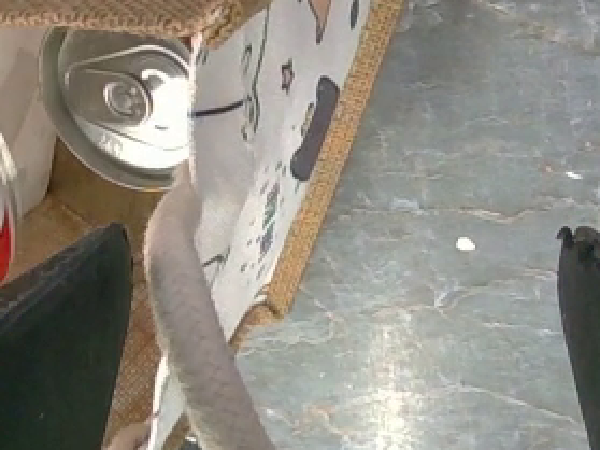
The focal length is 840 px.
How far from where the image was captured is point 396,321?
0.38 m

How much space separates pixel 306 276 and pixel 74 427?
26.3cm

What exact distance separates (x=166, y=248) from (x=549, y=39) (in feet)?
0.60

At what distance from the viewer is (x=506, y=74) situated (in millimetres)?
298

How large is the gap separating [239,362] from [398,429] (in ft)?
0.28

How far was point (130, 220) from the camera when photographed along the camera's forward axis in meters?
0.40

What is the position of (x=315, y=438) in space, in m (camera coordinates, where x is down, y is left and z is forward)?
(0.108, -0.008, 0.436)

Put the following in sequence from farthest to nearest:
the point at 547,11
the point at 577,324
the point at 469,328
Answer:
the point at 469,328 > the point at 547,11 > the point at 577,324

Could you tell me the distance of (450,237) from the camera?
0.34m

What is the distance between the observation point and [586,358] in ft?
0.43

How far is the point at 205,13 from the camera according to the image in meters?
0.16

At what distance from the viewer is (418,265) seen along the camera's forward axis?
1.169 feet

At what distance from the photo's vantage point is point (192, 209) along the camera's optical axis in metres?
0.17

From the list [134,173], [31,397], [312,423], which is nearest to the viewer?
[31,397]

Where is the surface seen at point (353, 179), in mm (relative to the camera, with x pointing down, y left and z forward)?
(-19, -22, 346)

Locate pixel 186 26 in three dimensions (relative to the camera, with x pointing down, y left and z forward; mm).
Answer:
(-37, 21, 156)

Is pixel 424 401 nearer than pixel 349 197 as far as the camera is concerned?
No

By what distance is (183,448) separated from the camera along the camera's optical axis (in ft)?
1.57

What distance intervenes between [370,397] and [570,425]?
0.305 ft

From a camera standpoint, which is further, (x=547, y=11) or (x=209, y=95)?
(x=547, y=11)

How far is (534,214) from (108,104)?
17.4 cm

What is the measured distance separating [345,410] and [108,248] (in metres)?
0.30

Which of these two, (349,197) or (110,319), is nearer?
(110,319)
